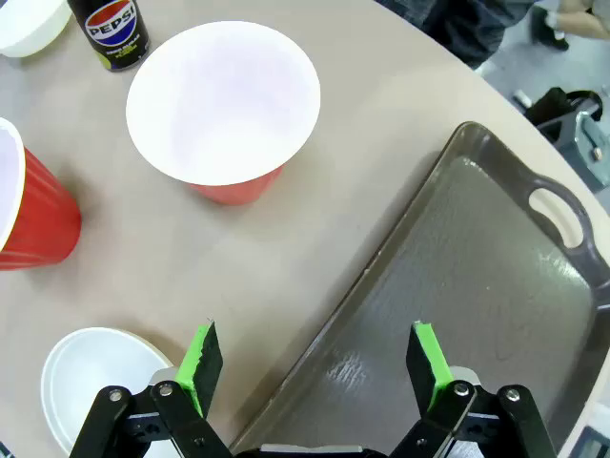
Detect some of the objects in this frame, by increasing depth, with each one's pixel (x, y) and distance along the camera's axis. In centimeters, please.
red plastic cup: [40, 221]; 16.7 cm
white bowl: [87, 361]; 21.0 cm
black Pepsi can: [116, 31]; 21.2 cm
dark metal baking tray: [504, 300]; 26.3 cm

